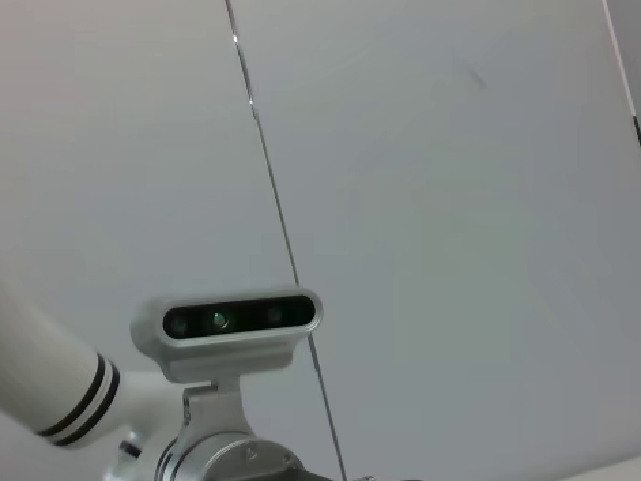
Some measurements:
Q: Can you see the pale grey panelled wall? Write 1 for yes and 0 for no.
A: 1
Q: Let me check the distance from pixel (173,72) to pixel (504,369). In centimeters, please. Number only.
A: 45.3
